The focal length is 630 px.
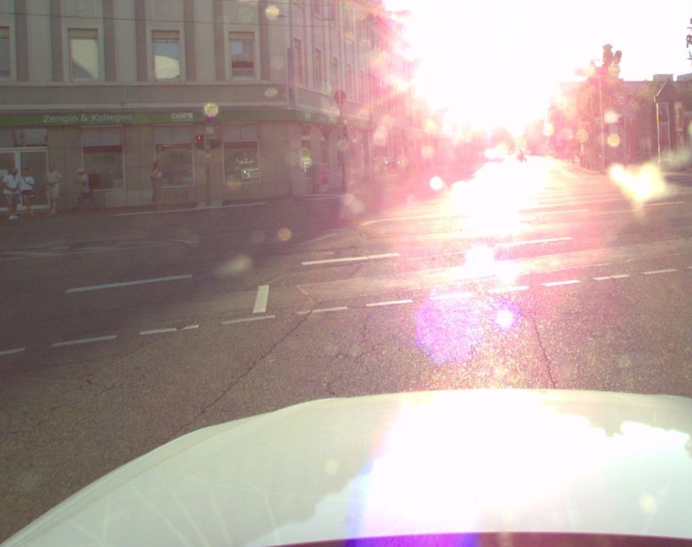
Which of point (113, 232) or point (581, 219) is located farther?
point (113, 232)

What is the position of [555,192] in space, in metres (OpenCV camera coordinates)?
(7.20, -2.63, 20.76)

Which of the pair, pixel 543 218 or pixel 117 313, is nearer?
pixel 117 313

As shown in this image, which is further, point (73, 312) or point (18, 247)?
point (18, 247)

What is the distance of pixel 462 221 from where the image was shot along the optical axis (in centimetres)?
1363

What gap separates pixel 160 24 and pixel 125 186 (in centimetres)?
652

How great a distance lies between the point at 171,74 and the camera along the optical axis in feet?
89.0

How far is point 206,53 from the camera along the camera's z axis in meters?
26.5

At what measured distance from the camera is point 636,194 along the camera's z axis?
1760 cm

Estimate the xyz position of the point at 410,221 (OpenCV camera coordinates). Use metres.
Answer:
(1.51, -1.12, 14.23)

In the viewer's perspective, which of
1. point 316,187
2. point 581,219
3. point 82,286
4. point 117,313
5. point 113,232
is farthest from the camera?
point 316,187

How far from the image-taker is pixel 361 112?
39.6 metres

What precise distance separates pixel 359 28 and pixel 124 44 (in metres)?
17.0

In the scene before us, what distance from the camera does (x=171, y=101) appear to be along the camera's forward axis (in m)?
27.0

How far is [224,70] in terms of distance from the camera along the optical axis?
2703 cm

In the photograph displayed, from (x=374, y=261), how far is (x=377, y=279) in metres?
1.37

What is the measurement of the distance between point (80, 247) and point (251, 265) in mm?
5300

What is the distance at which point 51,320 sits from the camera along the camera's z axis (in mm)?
7506

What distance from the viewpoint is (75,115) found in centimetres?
2619

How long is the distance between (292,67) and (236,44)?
2.59 m

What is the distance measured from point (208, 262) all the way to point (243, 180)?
58.8ft

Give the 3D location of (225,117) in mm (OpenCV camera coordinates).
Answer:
(-4762, -6333, 26893)

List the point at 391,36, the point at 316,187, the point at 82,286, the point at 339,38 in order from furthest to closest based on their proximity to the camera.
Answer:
the point at 391,36, the point at 339,38, the point at 316,187, the point at 82,286
